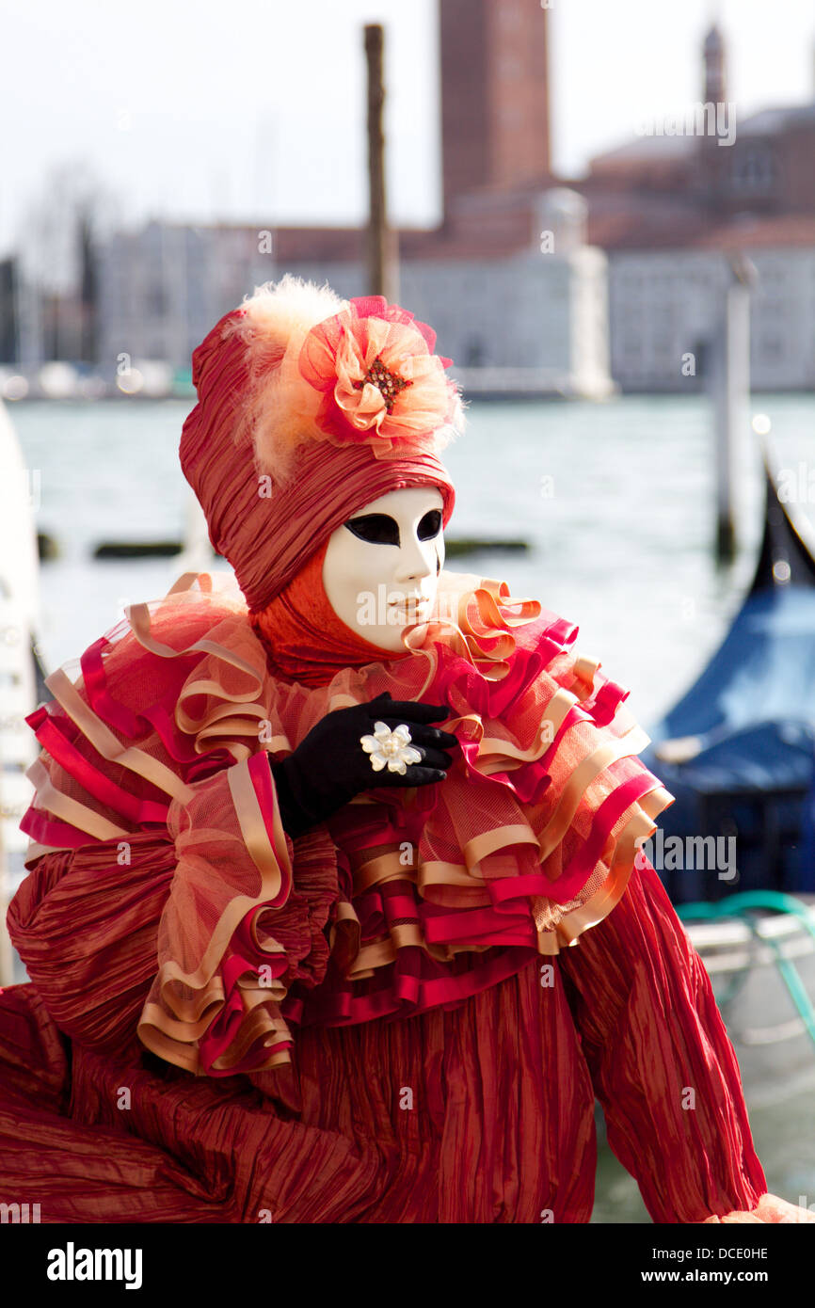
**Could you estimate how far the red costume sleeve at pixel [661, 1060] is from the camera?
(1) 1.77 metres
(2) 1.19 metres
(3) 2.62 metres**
3

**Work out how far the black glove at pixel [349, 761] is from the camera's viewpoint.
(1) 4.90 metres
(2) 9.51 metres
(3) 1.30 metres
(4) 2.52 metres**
4

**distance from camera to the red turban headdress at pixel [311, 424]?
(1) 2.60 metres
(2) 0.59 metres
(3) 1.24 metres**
1

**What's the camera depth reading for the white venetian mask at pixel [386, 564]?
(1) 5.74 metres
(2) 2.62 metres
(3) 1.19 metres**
2

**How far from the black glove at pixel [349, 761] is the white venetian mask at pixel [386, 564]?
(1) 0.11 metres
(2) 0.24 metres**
2

